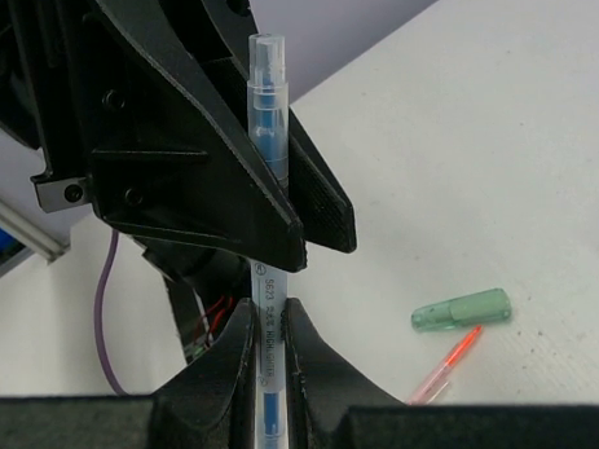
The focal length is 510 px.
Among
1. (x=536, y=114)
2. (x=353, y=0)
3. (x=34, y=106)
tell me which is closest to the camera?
(x=34, y=106)

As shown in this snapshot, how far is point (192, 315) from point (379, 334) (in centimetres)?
23.3

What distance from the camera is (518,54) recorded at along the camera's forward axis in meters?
0.620

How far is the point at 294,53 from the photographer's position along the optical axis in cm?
77.3

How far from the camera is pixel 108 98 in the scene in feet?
0.482

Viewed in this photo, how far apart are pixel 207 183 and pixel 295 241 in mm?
30

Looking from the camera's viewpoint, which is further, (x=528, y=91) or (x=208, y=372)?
(x=528, y=91)

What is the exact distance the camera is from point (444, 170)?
56.7cm

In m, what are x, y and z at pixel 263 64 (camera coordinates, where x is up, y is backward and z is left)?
(0.035, -0.111, 0.008)

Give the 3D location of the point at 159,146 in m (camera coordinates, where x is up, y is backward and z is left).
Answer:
(0.022, -0.141, 0.039)

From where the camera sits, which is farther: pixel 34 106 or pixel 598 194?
pixel 598 194

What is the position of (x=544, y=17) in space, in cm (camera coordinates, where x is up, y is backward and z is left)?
(25.3, -63.7, -29.9)

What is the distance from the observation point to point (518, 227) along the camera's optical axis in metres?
0.488

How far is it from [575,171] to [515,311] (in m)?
0.157

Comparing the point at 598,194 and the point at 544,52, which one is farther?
the point at 544,52

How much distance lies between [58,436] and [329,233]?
0.097m

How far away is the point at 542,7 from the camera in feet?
2.128

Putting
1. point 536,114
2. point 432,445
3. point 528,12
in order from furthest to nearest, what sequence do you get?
point 528,12 > point 536,114 > point 432,445

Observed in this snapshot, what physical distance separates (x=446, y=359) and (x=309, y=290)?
0.550ft

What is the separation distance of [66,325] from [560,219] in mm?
624

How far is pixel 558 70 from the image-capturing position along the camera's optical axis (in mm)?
578

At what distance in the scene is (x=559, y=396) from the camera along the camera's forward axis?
389 millimetres

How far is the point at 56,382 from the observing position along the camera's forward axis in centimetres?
63.7
